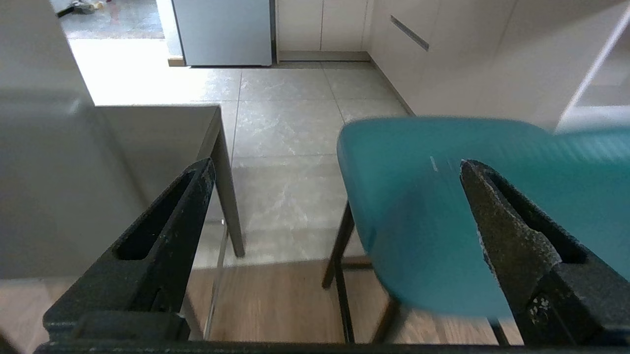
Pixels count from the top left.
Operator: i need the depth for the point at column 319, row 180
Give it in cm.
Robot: about 132.6 cm
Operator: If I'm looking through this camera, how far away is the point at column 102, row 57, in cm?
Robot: about 222.6 cm
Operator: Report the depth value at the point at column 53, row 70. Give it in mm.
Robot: about 969 mm
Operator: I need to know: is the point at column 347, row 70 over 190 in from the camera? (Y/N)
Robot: N
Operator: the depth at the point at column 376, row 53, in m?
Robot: about 2.129 m
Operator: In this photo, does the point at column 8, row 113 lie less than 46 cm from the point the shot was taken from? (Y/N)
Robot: Y
